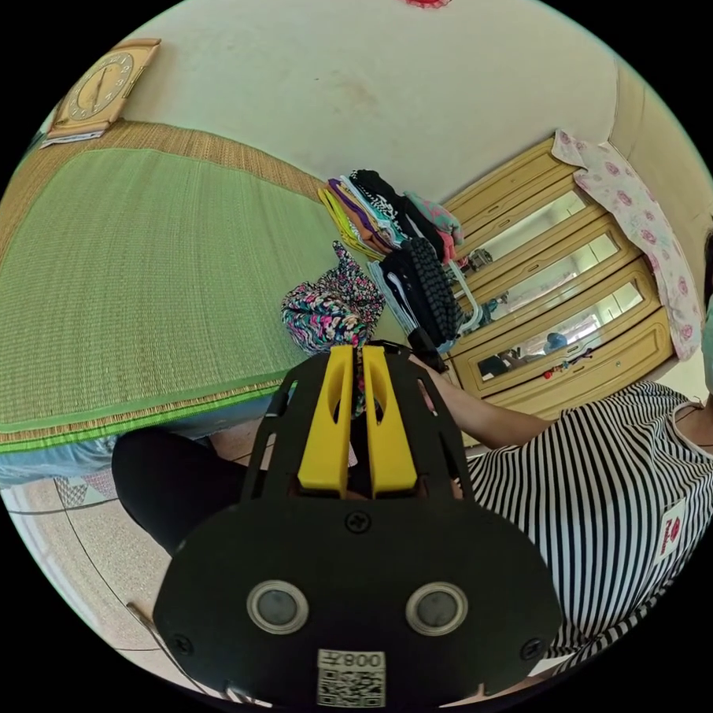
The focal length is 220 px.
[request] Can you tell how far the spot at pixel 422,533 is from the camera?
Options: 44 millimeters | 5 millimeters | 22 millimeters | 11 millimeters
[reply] 44 millimeters
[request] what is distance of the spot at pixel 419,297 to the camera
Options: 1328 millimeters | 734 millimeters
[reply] 734 millimeters
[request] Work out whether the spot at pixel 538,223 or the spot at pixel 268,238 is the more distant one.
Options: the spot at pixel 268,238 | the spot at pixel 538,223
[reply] the spot at pixel 538,223
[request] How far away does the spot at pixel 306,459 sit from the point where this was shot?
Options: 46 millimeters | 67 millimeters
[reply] 67 millimeters
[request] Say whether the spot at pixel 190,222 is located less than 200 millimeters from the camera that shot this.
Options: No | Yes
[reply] No
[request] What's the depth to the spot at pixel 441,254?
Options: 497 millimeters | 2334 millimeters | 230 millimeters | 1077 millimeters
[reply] 1077 millimeters
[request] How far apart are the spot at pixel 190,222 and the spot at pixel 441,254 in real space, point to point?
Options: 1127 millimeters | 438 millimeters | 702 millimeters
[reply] 1127 millimeters
